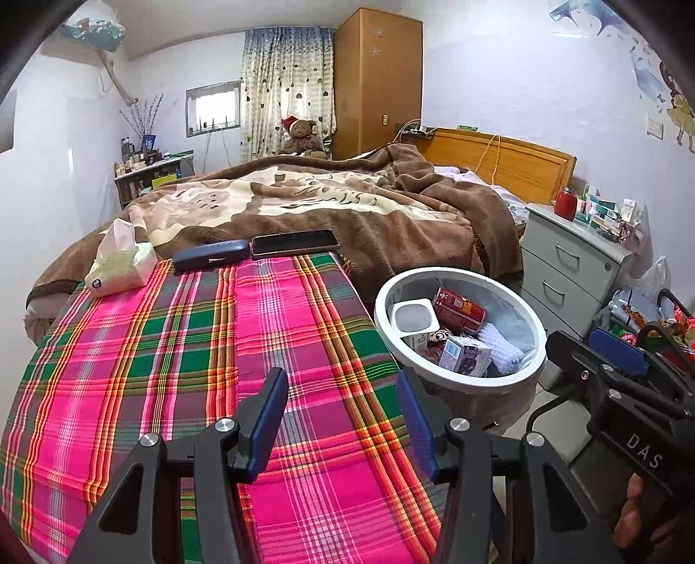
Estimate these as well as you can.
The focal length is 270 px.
<question>what is distance of the point at (296, 122) to the camera
Measure in centimeters. Format: JSON</question>
<answer>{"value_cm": 212.9}</answer>
<question>Tell me the distance from the camera to the point at (245, 344). Measure in centimeters. Format: JSON</question>
<answer>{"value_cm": 27.8}</answer>
<question>How far into the scene is the point at (242, 294), counting from the camera (centimeters)? Format: JSON</question>
<answer>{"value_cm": 35.4}</answer>
<question>Let me know the depth of the point at (282, 151). Measure in centimeters. Format: JSON</question>
<answer>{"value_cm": 226.8}</answer>
<question>What's the distance to the point at (470, 204) from the camera position (centimeters)? Format: JSON</question>
<answer>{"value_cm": 78.7}</answer>
<question>From the camera's point of view, is the point at (275, 158) more than 320 centimeters away? Format: JSON</question>
<answer>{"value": false}</answer>
<question>Looking at this photo, what's the depth of the point at (547, 280) (centimeters)? Format: JSON</question>
<answer>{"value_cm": 71.0}</answer>
<question>How distant is the point at (282, 151) from the point at (296, 122) (centimeters)? Format: JSON</question>
<answer>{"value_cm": 32.7}</answer>
